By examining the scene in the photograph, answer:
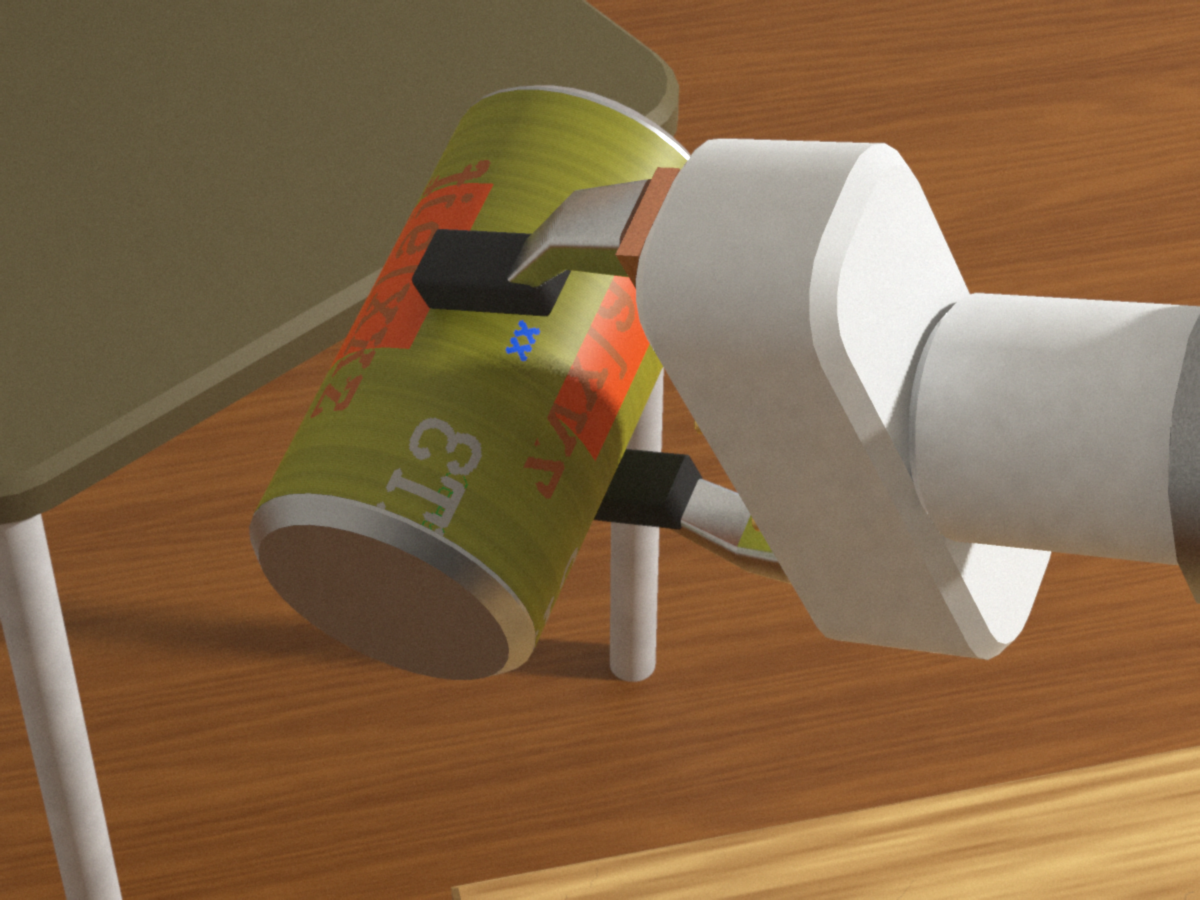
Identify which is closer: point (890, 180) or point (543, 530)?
point (890, 180)

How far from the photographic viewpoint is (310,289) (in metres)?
1.37

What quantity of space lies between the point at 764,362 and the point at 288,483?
0.372 feet

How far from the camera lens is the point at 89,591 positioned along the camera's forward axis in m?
1.84

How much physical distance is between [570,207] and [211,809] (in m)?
1.19

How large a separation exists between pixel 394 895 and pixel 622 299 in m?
1.10

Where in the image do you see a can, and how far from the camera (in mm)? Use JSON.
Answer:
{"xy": [469, 413], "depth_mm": 607}

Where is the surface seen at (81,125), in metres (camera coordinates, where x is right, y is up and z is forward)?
(-0.256, 0.160, 1.443)

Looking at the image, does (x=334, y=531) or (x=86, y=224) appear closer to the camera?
(x=334, y=531)

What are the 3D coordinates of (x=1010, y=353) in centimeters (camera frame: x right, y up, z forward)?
(7.9, 1.9, 56.2)

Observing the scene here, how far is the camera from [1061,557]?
6.102ft

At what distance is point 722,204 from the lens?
0.56m

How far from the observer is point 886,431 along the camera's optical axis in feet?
1.85

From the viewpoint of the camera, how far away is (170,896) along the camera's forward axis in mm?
1686

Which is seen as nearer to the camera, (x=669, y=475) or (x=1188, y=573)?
(x=1188, y=573)

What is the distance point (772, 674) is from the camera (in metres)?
1.80

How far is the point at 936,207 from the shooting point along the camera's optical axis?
6.818 ft

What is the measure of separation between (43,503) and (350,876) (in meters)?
0.47
